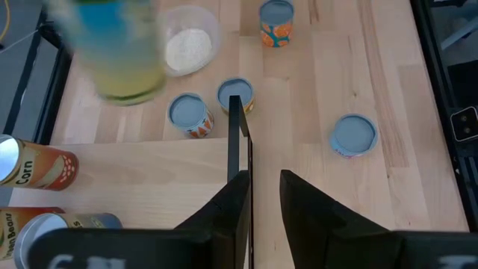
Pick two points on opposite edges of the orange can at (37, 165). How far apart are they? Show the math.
True size ≈ 6.2 cm
Edges: (34, 188), (40, 145)
Size in pixels = √((40 - 34)² + (188 - 145)²) = 43 px
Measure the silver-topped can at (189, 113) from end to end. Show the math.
True size ≈ 8.0 cm
Edges: (174, 98), (209, 133)
Size in pixels = √((209 - 174)² + (133 - 98)²) = 49 px
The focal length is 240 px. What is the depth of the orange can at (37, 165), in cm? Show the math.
Distance = focal length × true size / size in pixels = 240 × 6.2 / 43 = 34.6 cm
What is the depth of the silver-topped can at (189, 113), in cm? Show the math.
Distance = focal length × true size / size in pixels = 240 × 8.0 / 49 = 39.2 cm
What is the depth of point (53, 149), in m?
0.368
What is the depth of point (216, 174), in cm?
36.3
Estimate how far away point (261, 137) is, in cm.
41.8
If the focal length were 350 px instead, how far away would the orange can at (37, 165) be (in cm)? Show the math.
Distance = focal length × true size / size in pixels = 350 × 6.2 / 43 = 50.5 cm
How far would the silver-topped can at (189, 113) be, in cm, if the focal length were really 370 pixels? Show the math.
Distance = focal length × true size / size in pixels = 370 × 8.0 / 49 = 60.4 cm
